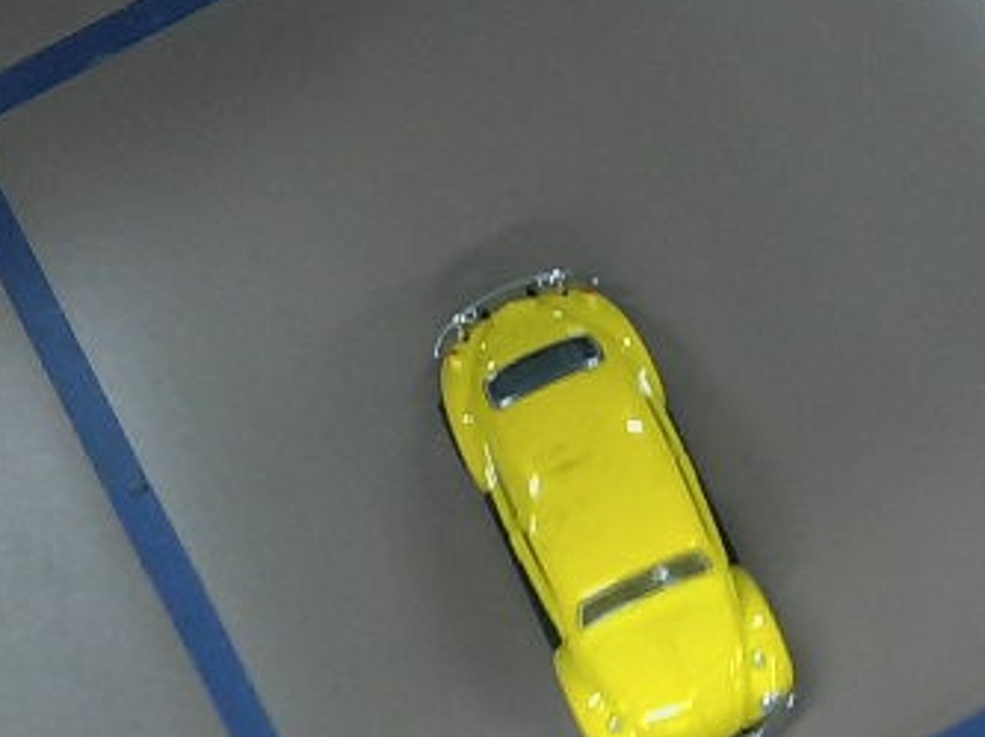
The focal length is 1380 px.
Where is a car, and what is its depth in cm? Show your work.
Location: (672, 661)
Endpoints: (517, 568), (701, 487)
Span in the image = √((701 - 517)² + (568 - 487)²) = 201 px
Actual span ≈ 4.2 cm
Depth = focal length × actual span / span in the image = 1380 × 4.2 / 201 = 28.8 cm
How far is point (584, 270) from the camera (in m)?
0.327
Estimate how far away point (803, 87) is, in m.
0.329
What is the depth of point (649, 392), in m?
0.294
